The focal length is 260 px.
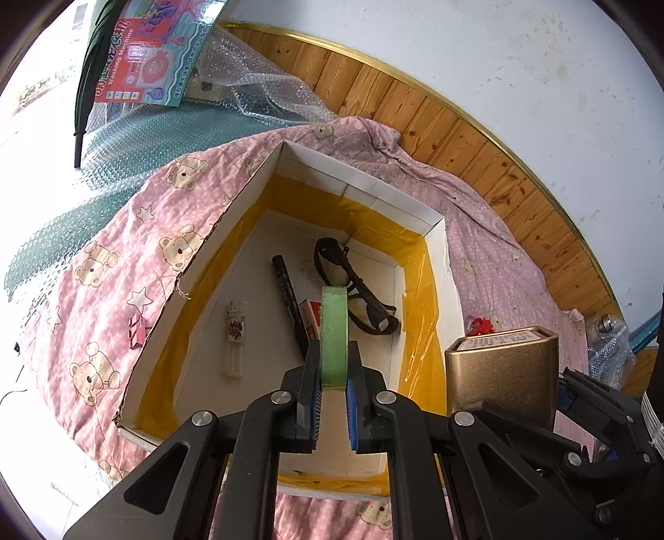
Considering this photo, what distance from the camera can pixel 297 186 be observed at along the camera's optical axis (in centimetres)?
29.9

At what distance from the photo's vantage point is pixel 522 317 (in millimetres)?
486

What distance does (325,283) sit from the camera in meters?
0.32

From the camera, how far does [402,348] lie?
11.37 inches

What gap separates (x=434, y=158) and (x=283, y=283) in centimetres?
53.2

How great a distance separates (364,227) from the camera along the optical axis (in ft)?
1.10

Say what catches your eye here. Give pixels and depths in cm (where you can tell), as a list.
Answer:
- green tape roll [334,332]: 9.4 cm
- white cardboard box [361,187]: 28.6 cm
- small red-and-white packet [310,316]: 26.1 cm
- black marker [286,295]: 28.6 cm
- small clear vial [235,337]

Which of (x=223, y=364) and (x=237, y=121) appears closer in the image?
(x=223, y=364)

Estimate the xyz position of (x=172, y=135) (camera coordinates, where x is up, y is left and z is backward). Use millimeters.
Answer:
(302, 331, -386)

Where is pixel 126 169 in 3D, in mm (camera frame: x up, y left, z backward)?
(195, 358, -303)

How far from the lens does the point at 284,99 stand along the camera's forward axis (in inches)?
19.20

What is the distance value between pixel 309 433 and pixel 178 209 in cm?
33.4

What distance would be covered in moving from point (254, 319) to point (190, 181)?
0.22 metres

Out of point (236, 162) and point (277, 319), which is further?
point (236, 162)

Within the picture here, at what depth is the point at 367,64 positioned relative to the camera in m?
0.46

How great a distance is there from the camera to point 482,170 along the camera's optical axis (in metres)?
0.53

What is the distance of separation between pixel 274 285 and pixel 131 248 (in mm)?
194

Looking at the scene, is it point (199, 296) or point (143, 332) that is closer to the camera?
point (199, 296)
